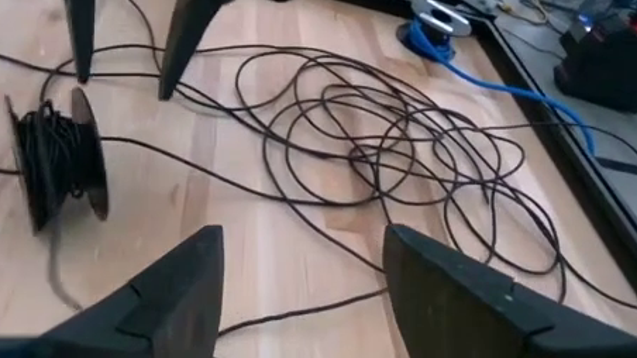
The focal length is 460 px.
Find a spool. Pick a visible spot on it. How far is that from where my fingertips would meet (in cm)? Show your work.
Where the fingertips would meet: pixel (306, 249), depth ≈ 10.9 cm
Spool: pixel (59, 167), depth ≈ 20.9 cm
Forward = object depth − fingertip depth = 20.9 − 10.9 = 10.0 cm
Right of the fingertips ≈ -10.4 cm
Down from the fingertips ≈ -2.1 cm
Straight-line distance = √(forward² + right² + down²) = √(10.0² + (-10.4)² + (-2.1)²) = 14.6 cm
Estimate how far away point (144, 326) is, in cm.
6.0
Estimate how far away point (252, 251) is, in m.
0.255
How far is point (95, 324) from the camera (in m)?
0.060
